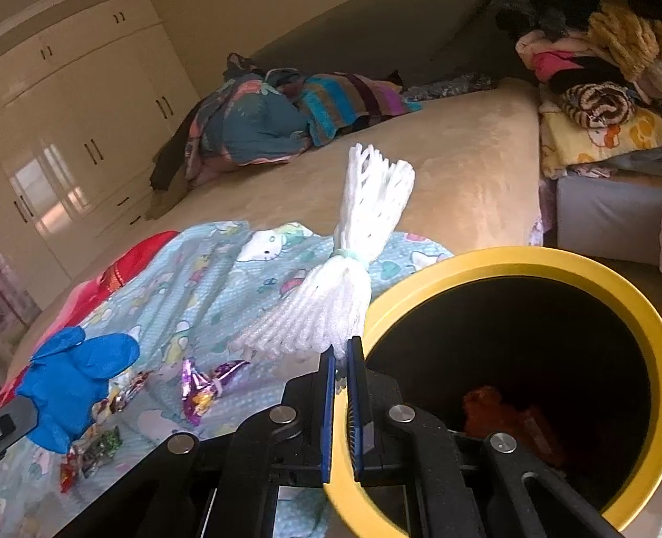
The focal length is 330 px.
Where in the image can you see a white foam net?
[341,277]

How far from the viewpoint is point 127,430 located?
0.286 meters

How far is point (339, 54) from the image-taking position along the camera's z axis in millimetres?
1467

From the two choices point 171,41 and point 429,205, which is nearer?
point 429,205

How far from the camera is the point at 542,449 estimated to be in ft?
0.922

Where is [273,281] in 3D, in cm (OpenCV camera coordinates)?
(-7.3, 1.6, 41.0)

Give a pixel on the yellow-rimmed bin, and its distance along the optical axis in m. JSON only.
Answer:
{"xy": [521, 261], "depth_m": 0.253}

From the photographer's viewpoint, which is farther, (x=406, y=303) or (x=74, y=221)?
(x=74, y=221)

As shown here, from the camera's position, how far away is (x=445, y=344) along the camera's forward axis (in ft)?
1.015

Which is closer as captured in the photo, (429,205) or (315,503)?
(315,503)

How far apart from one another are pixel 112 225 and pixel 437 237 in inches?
113.54

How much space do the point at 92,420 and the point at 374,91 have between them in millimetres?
1195

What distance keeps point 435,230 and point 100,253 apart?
9.454 ft

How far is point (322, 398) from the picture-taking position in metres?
0.086

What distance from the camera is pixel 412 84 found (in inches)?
51.99

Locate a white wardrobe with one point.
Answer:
[62,114]

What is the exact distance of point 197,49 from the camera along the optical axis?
91.01 inches

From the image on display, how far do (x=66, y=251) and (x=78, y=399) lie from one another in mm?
2598

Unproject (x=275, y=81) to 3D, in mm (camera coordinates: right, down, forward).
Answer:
(-263, -877, 1326)

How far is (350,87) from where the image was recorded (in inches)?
40.62
